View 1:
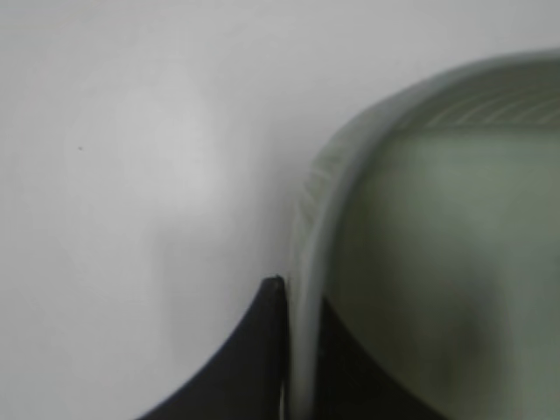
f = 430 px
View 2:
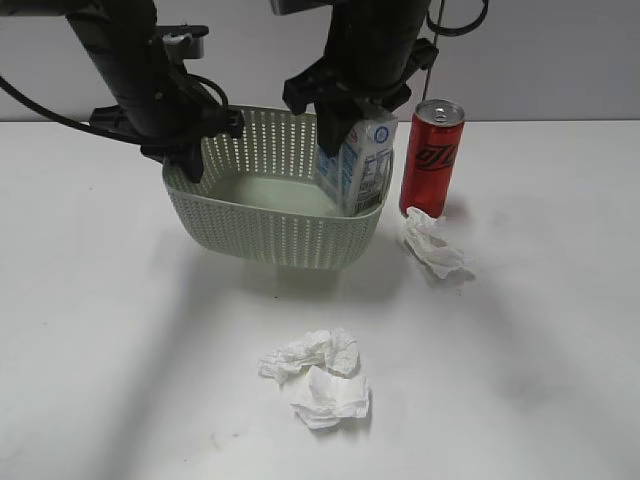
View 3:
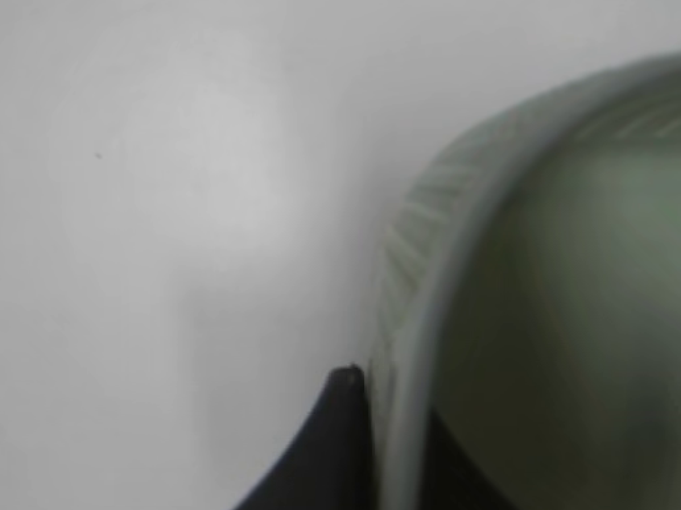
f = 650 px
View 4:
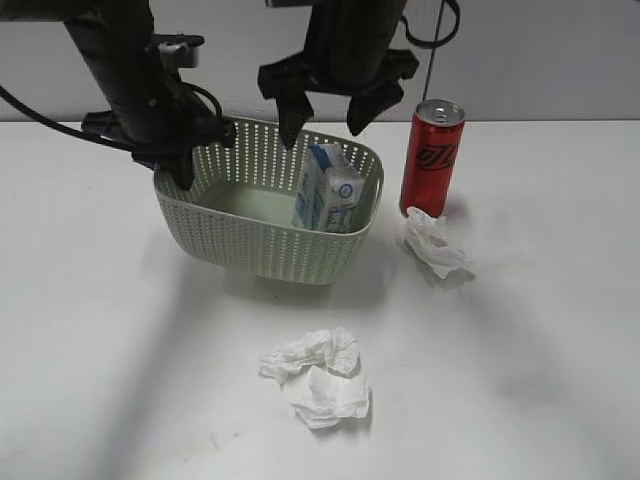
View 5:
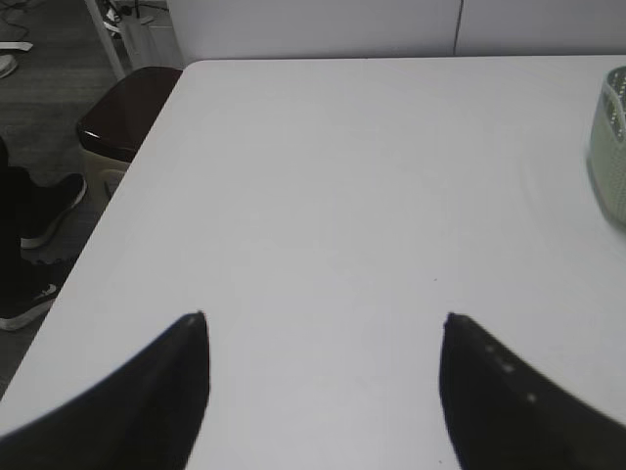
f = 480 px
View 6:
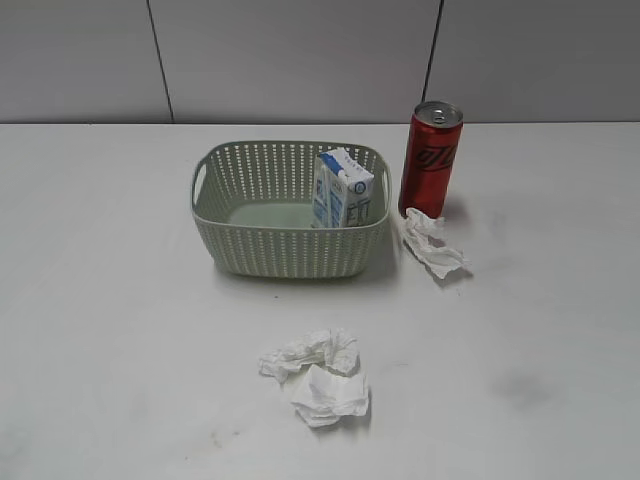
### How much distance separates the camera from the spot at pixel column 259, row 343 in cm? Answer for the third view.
19.8

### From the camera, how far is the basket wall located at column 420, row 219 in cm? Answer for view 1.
17.7

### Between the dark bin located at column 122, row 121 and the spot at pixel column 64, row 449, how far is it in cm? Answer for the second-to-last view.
96.4

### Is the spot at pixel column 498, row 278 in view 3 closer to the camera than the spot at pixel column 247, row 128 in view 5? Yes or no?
yes

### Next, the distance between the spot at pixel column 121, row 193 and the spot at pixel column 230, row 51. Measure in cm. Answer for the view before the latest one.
29.6

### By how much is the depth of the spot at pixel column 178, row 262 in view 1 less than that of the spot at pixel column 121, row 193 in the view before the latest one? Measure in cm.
30.4

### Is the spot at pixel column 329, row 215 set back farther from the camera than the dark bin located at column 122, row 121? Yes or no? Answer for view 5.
no

